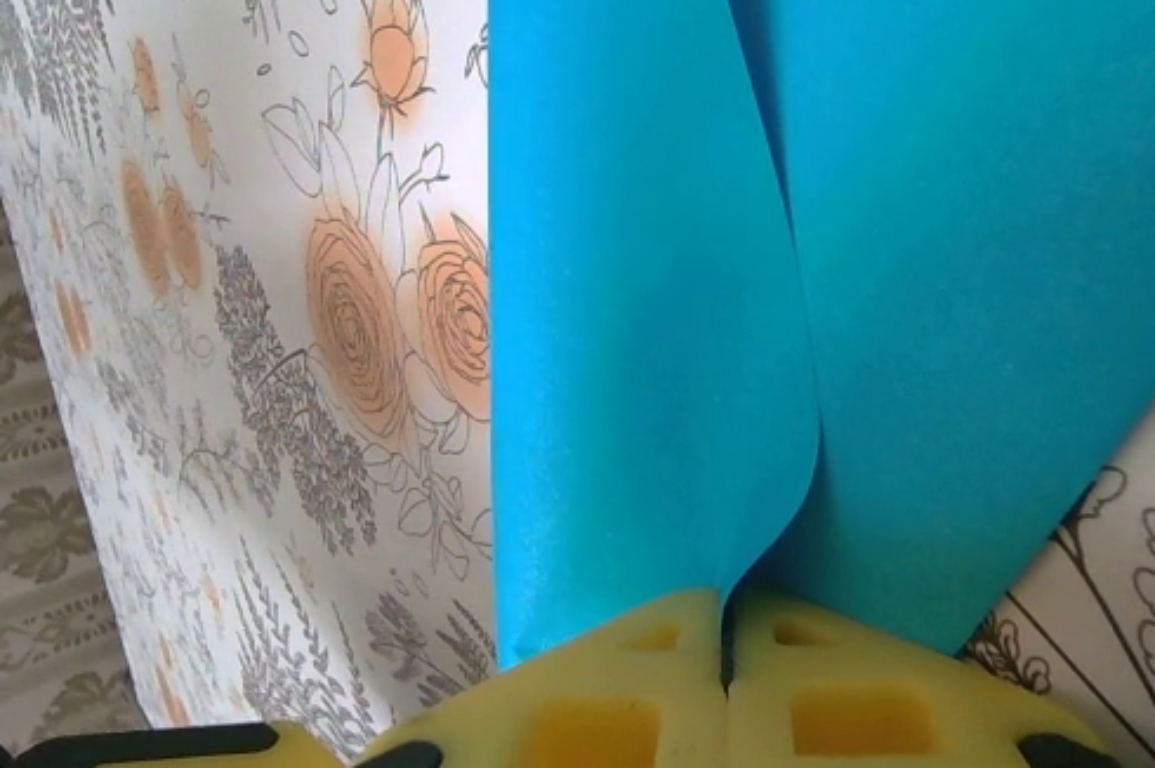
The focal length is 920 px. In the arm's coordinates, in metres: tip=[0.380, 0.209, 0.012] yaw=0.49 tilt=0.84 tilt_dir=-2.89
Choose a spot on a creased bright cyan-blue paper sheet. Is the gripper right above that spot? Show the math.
Creased bright cyan-blue paper sheet: at (911, 104)
Spot straight below the gripper: (744, 622)
Gap right in the picture ≈ 0.019 m
Gap up in the picture ≈ 0.053 m
Picture right, in the arm's axes = (cos(yaw), sin(yaw)) = (cos(0.49), sin(0.49)) = (0.882, 0.471)
Picture up, in the arm's axes = (-sin(yaw), cos(yaw)) = (-0.471, 0.882)
Move = gap right × picture right + gap up × picture up = 0.019 × (0.882, 0.471) + 0.053 × (-0.471, 0.882) = (-0.008, 0.056) m
Goal = tip + move = (0.380, 0.209) + (-0.008, 0.056) = (0.372, 0.265) m
Length of the move = √((-0.008)² + 0.056²) = 0.057 m
Lined up (within 0.02 m)? 0.057 ≥ 0.02, so no
